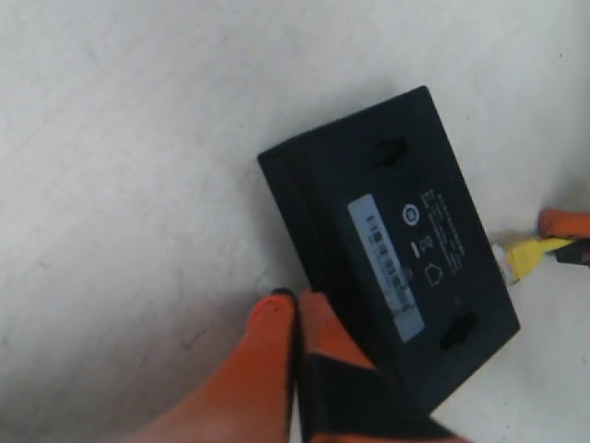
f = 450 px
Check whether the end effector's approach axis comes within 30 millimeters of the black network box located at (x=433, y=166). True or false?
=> false
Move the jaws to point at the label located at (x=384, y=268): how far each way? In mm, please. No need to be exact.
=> right 21 millimeters and up 17 millimeters
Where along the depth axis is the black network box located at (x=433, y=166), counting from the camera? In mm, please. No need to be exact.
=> approximately 126 millimeters
